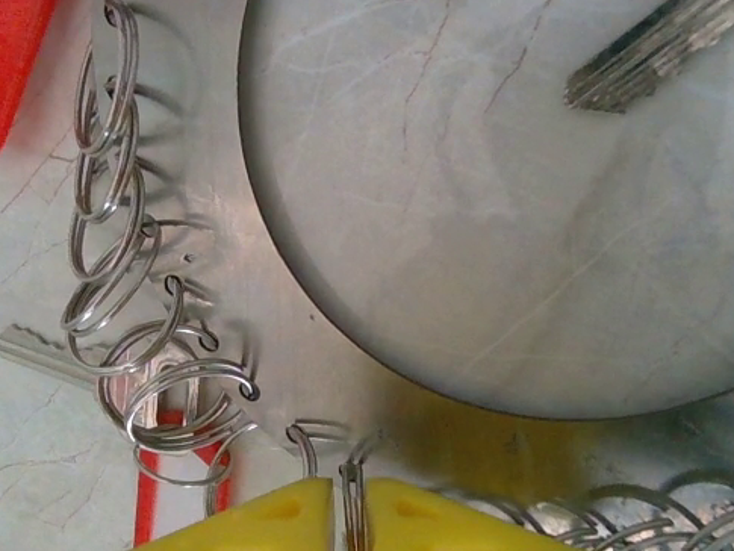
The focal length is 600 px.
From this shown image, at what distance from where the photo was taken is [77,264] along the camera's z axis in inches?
4.18

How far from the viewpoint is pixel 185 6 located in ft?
0.299

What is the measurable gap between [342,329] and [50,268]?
0.206 feet

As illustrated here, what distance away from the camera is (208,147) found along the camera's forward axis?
97 mm

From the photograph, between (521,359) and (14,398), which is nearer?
(521,359)

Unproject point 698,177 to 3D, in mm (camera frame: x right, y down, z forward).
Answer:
(42, -12, 76)

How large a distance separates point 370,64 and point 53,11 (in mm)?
55

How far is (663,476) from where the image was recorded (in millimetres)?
88

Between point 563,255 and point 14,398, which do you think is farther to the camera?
point 14,398

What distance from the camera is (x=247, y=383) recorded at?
0.106 metres

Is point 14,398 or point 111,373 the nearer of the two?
point 111,373

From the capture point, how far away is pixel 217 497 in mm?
117

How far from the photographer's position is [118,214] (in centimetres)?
10.6

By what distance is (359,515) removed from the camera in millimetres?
100

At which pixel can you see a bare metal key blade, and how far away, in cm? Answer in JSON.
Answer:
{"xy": [693, 17], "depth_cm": 7.2}

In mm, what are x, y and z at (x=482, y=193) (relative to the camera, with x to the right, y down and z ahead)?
(16, -12, 85)

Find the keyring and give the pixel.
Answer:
[248,389]

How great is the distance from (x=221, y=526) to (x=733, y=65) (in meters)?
0.083

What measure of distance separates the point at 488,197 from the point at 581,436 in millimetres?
39
